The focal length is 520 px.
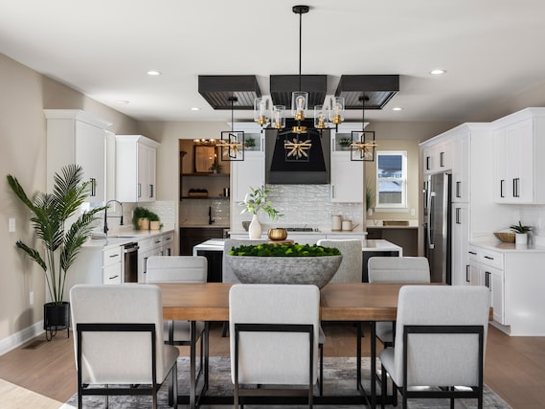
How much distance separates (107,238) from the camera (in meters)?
6.51

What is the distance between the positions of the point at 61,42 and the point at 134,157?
3.22m

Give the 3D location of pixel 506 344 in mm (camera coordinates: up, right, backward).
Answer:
(-1306, 2182, -4826)

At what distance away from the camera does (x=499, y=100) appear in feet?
21.4

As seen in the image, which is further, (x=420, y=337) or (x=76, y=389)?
(x=76, y=389)

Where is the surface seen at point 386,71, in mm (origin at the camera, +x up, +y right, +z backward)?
(1324, 1134, -5153)

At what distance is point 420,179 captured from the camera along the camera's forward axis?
8530 millimetres

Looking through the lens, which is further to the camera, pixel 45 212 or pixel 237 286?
pixel 45 212

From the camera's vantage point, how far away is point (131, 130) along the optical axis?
323 inches

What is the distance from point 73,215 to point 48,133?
871 millimetres

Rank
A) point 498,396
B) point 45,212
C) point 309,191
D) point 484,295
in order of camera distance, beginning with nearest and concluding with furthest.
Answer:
point 484,295
point 498,396
point 45,212
point 309,191

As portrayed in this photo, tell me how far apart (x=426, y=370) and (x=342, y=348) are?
2144mm

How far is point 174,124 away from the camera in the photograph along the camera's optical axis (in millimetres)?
8517

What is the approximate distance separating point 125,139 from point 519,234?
526 centimetres

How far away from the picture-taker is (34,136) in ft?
16.7

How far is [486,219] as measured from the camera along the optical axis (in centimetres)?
608

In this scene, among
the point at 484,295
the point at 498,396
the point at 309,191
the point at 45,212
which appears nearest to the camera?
the point at 484,295

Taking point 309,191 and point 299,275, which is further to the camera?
point 309,191

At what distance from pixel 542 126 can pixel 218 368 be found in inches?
151

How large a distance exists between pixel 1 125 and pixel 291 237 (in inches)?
136

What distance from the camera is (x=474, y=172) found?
6.07 meters

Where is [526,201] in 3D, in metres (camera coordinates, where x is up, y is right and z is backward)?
(0.03, 2.58, -5.26)

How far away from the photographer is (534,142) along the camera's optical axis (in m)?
5.11
